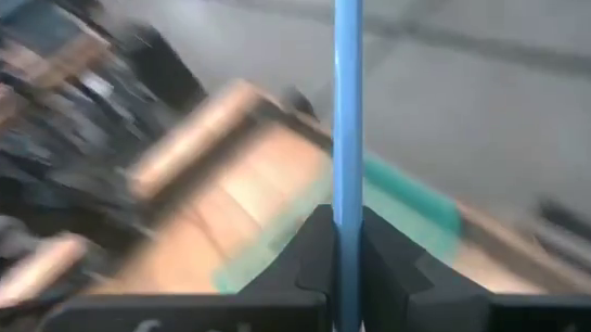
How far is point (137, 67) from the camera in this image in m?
2.20

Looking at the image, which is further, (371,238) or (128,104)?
(128,104)

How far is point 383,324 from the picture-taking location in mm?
73

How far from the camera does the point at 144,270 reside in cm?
59.5

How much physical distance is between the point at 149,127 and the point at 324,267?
2.43 metres

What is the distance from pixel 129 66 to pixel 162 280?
197.2cm

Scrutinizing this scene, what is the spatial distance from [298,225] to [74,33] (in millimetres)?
2100

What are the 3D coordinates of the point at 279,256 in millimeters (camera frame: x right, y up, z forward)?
(-3, -19, 72)

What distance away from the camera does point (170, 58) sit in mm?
2236

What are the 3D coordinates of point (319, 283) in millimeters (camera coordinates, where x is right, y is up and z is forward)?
(4, -21, 61)

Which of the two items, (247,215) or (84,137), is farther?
(84,137)

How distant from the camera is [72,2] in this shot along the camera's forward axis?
7.619 feet

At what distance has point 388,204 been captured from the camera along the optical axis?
47.3 centimetres

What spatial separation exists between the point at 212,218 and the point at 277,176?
0.13 metres

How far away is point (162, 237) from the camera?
24.83 inches

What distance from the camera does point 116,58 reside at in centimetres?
213.2

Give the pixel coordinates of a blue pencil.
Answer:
(347, 114)

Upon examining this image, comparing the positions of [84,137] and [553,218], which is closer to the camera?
[553,218]
